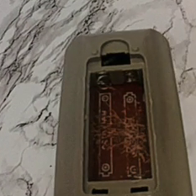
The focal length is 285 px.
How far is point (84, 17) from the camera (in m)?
0.247
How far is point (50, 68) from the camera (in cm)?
22.0
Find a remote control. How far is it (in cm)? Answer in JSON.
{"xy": [121, 58], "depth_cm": 12.1}
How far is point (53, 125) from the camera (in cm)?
18.7
